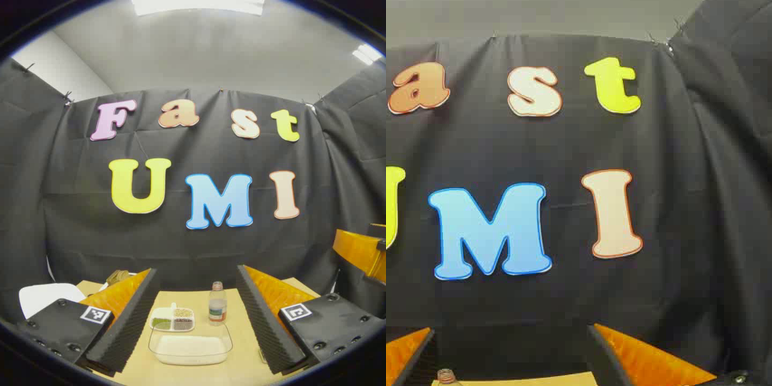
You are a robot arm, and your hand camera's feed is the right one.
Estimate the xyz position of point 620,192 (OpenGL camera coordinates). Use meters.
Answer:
(0.138, 0.004, -0.949)

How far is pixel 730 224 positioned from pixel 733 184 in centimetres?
15.6

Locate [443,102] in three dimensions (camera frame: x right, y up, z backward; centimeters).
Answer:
(-45.3, 36.9, -88.9)

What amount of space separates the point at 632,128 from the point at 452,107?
64.7 cm

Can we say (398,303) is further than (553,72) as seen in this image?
No

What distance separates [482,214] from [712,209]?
776 millimetres

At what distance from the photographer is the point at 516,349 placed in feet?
2.442

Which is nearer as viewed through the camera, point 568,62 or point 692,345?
point 692,345

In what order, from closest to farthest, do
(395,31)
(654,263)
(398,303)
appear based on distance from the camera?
1. (398,303)
2. (654,263)
3. (395,31)

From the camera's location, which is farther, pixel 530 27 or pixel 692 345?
pixel 530 27

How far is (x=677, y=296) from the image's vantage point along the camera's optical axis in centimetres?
86.3

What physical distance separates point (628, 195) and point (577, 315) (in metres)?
0.457

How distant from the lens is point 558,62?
3.535ft

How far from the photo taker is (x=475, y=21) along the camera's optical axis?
1.992 m

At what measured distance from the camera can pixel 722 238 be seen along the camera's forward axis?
89.0 cm

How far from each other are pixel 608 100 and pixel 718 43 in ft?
1.984

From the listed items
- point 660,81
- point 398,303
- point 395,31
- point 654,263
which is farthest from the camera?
point 395,31

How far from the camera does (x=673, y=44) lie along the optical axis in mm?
1224

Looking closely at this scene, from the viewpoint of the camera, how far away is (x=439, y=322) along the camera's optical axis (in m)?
0.712

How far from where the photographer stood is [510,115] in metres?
0.945

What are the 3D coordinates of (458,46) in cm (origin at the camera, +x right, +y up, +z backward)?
(-44.7, 69.7, -97.9)

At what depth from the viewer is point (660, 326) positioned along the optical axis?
832mm

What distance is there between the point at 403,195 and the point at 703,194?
100.5 centimetres
